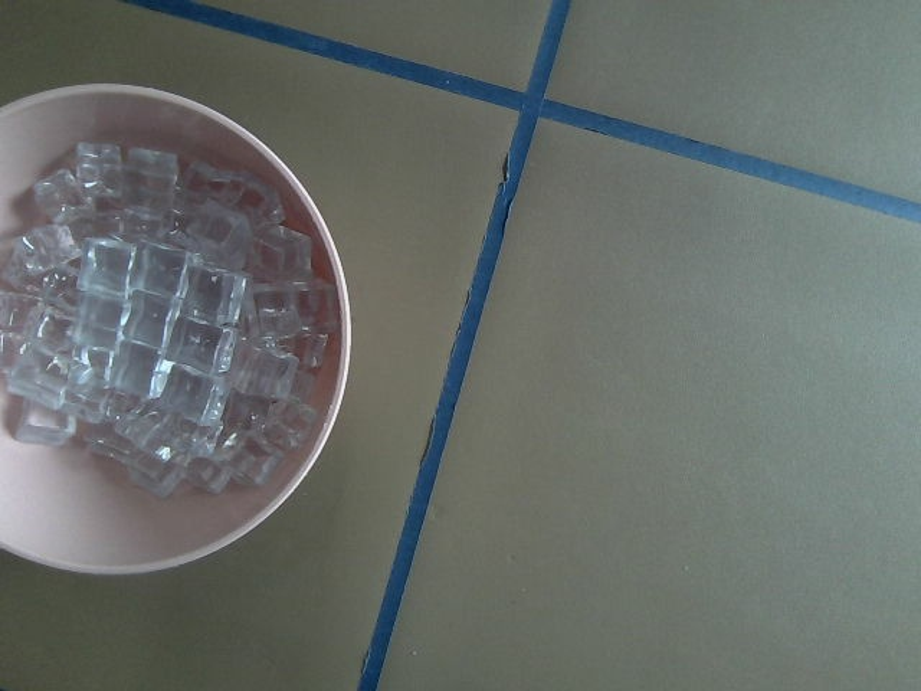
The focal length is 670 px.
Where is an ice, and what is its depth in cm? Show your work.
Location: (43, 425)
Opposite edges: (41, 444), (50, 409)
Span in pixels = √((50 - 41)² + (444 - 409)²) = 36 px
Real span ≈ 1.9 cm
Distance from the camera = focal length × real span / span in pixels = 670 × 1.9 / 36 = 35.4 cm
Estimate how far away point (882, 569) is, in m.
0.369
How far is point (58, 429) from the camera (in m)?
0.326
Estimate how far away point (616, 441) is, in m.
0.368
